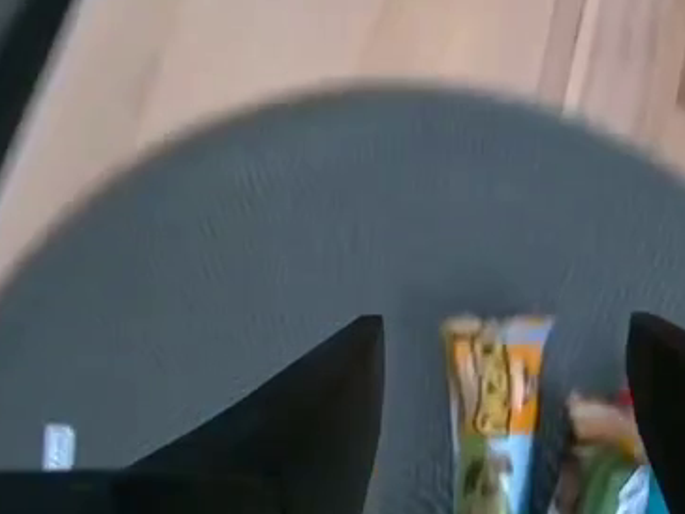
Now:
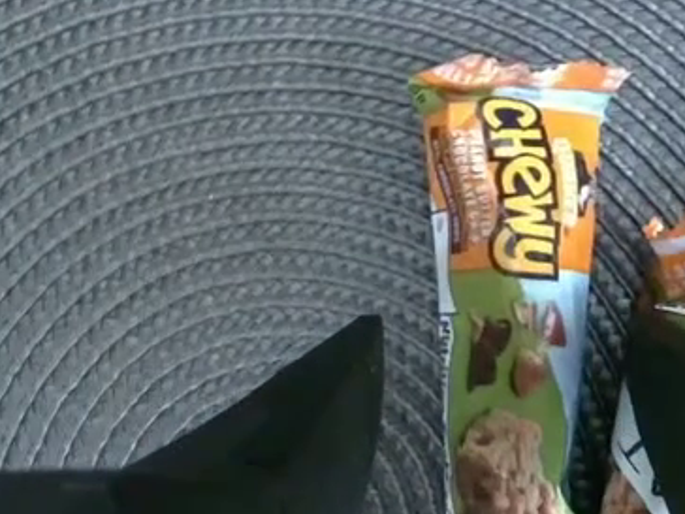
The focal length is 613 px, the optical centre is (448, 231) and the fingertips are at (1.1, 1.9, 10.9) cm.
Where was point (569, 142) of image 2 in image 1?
[520, 361]
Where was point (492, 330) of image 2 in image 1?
[475, 464]
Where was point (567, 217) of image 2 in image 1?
[515, 405]
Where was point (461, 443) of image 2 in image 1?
out of view
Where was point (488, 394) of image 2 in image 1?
[471, 499]
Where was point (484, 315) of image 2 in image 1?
[472, 455]
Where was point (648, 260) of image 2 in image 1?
[569, 421]
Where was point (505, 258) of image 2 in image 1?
[481, 427]
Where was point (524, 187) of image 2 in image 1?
[493, 389]
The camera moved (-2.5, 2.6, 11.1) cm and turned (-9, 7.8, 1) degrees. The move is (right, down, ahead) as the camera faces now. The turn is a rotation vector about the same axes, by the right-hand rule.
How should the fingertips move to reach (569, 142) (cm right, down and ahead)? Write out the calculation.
Match in image 1: (520, 361)
Lens distortion: small
With the camera's turn undone = (520, 361) rotated by (9, -7.8, -1) degrees = (437, 262)
Disparity in x = 437 − 569 = -132 px
Pixels from centre = 437 − 448 = -11 px
Depth = (focal length × move right − pixels from centre × move ahead) ÷ disparity = (613 × (-2.5) − (-11) × 11.1) ÷ (-132) = (-1532.5 − (-122.1)) ÷ (-132) = -1410.4 ÷ (-132) = 10.7 cm
Right of the camera = (x − centre x) × depth ÷ focal length = (569 − 448) × 10.7 ÷ 613 = 2.1 cm
Down from the camera = (y − centre y) × depth ÷ focal length = (142 − 231) × 10.7 ÷ 613 = -1.6 cm
From the fingertips = (right, down, depth) − fingertips = (2.1, -1.6, 10.7) − (1.1, 1.9, 10.9) = (1.0, -3.5, -0.2) cm
Would the fingertips close on that exact spot? no
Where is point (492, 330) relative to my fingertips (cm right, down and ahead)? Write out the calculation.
Match in image 1: (475, 464)
Lens distortion: small
With the camera's turn undone = (475, 464) rotated by (9, -7.8, -1) degrees = (395, 360)
Disparity in x = 395 − 492 = -97 px
Pixels from centre = 395 − 448 = -53 px
Depth = (focal length × move right − pixels from centre × move ahead) ÷ disparity = (613 × (-2.5) − (-53) × 11.1) ÷ (-97) = (-1532.5 − (-588.3)) ÷ (-97) = -944.2 ÷ (-97) = 9.7 cm
Right of the camera = (x − centre x) × depth ÷ focal length = (492 − 448) × 9.7 ÷ 613 = 0.7 cm
Down from the camera = (y − centre y) × depth ÷ focal length = (330 − 231) × 9.7 ÷ 613 = 1.6 cm
From the fingertips = (right, down, depth) − fingertips = (0.7, 1.6, 9.7) − (1.1, 1.9, 10.9) = (-0.4, -0.3, -1.2) cm
Would the fingertips close on that exact spot? yes
